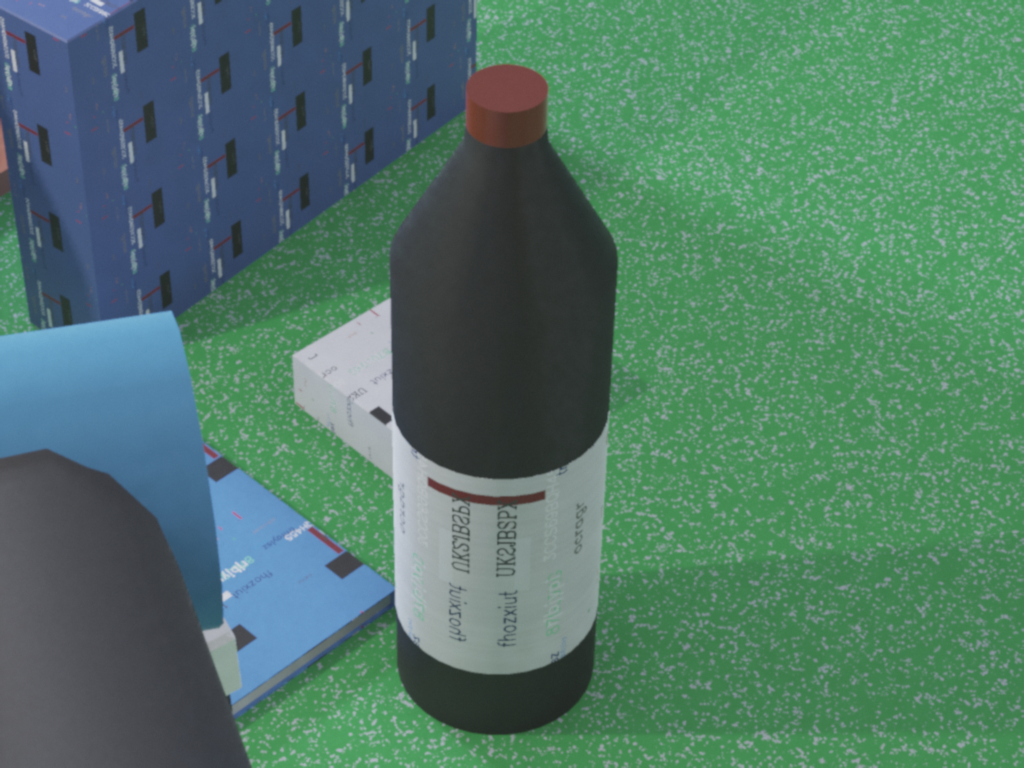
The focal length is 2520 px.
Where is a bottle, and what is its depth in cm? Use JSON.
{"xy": [500, 420], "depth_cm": 96.6}
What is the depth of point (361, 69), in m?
1.328
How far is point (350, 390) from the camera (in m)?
1.205
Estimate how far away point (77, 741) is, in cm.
58.1
